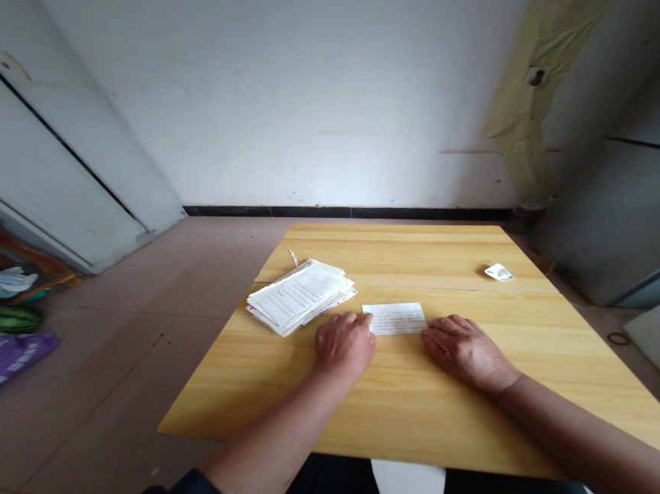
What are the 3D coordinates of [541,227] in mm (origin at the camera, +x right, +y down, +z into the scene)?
(1115, -135, 1176)

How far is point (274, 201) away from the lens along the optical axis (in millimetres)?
1766

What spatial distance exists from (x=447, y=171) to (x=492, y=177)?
0.928 feet

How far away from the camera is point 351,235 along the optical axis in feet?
2.154

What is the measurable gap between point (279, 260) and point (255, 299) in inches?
6.31

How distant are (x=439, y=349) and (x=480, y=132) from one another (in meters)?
1.472

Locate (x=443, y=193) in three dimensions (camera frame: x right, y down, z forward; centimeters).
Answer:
(73.1, -46.4, 148.8)

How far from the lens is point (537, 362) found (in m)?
0.314

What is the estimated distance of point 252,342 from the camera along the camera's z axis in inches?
15.68

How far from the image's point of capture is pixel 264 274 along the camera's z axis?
1.781ft

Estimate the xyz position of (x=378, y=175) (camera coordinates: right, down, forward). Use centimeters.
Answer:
(30.5, -59.8, 148.3)

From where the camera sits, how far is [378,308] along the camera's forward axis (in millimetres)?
425

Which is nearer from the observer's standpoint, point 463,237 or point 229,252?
point 463,237

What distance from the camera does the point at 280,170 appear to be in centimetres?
159.4

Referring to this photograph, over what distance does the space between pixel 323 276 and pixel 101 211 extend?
1.619m

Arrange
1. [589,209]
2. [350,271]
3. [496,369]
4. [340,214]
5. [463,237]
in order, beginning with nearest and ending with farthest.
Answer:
[496,369] → [350,271] → [463,237] → [589,209] → [340,214]

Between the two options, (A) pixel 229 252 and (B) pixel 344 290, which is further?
(A) pixel 229 252

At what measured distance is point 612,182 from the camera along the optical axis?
857mm

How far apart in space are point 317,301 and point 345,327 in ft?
0.304

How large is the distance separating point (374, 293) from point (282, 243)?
1.033 feet

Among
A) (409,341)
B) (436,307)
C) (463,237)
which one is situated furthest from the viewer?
(463,237)

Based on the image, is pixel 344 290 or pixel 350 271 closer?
pixel 344 290

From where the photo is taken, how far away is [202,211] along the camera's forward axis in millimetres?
2080
